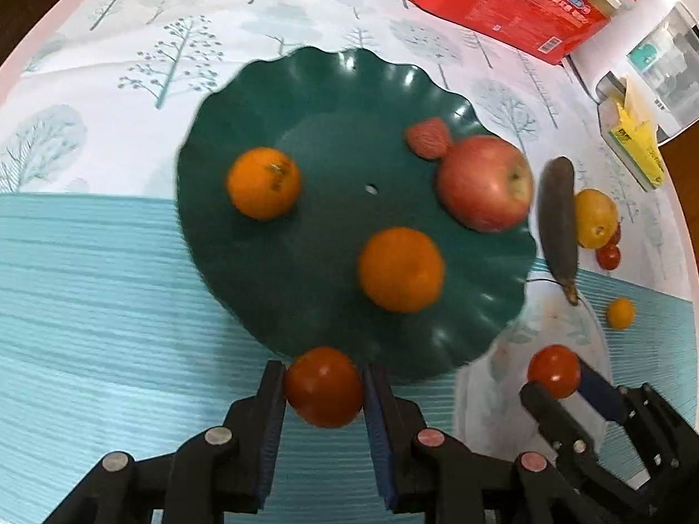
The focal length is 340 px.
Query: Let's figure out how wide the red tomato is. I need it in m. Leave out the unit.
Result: 0.026
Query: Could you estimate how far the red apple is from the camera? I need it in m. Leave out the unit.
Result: 0.178
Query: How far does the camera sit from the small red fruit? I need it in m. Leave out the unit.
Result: 0.211
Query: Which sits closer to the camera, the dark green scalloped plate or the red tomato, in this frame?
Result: red tomato
